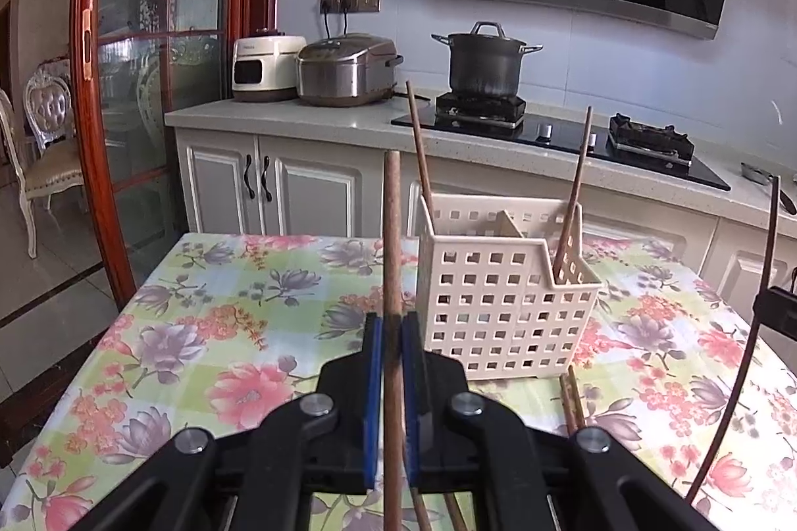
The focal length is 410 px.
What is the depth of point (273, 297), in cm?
44.7
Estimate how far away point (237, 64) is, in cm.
120.4
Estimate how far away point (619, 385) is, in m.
0.33
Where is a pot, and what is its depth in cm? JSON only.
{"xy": [484, 62], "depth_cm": 92.8}
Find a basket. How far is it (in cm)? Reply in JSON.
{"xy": [491, 303], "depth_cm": 29.9}
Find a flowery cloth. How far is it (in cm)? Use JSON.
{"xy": [228, 332], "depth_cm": 38.5}
